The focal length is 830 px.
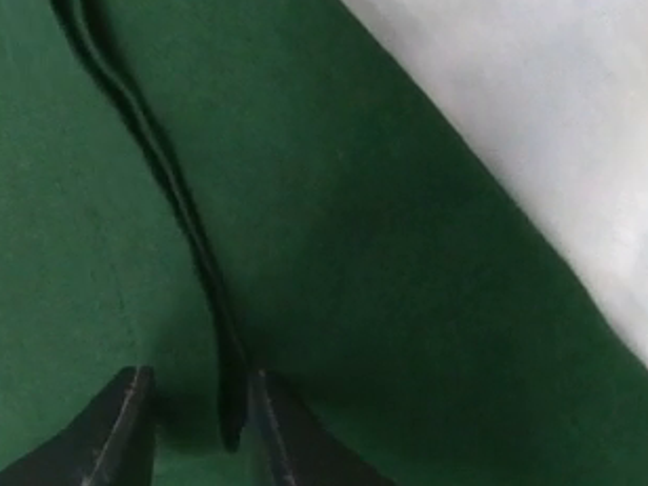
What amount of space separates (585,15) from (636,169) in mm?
22

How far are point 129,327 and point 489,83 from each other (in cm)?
7.7

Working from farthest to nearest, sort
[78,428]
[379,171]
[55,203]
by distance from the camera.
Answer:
[55,203]
[379,171]
[78,428]

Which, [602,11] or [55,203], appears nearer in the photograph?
[602,11]

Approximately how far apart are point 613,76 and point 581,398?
0.151ft

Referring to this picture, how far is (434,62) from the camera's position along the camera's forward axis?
128mm

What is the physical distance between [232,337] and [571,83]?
6.6 centimetres

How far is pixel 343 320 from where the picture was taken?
0.443 feet

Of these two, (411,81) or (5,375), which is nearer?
(411,81)

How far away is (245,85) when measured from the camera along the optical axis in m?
0.131

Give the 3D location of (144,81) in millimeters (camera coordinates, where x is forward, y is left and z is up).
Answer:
(136, 30, 27)

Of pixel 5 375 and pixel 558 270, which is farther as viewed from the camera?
pixel 5 375

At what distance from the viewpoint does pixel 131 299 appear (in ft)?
0.493

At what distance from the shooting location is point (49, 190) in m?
0.152

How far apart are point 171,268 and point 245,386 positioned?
0.080 ft

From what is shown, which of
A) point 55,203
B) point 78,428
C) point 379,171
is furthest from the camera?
point 55,203

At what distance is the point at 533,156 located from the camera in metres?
0.125

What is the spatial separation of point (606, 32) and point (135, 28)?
71 mm

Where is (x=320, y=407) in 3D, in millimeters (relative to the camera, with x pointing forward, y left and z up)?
(141, 1, -28)

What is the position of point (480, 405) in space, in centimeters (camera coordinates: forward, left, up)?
(13.1, -2.4, -2.5)

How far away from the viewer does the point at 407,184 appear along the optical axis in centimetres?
12.7

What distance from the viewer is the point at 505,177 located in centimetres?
12.8

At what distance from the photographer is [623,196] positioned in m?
0.122
